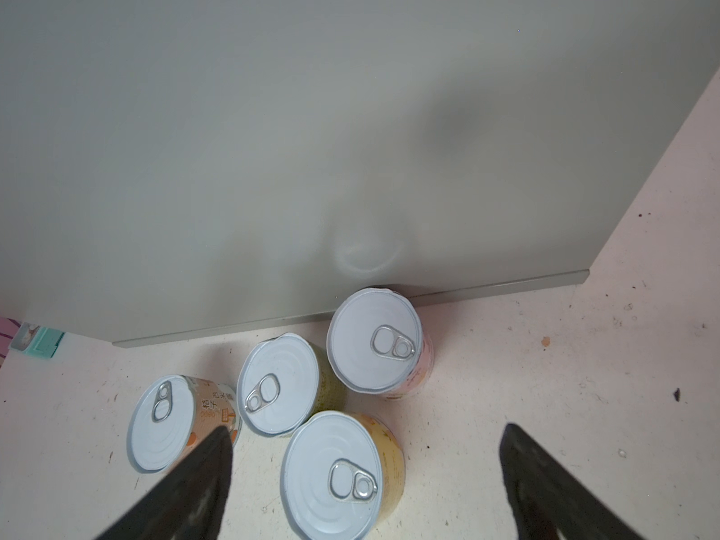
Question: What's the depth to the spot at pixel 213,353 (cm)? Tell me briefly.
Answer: Estimated at 35 cm.

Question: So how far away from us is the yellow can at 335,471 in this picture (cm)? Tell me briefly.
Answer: 20 cm.

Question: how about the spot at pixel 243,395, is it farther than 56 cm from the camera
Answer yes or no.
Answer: no

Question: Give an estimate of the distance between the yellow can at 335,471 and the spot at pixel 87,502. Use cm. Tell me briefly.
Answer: ~33 cm

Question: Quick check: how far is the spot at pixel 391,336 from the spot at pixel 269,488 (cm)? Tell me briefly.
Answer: ~18 cm

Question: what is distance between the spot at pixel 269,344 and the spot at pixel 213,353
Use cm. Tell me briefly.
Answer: 14 cm

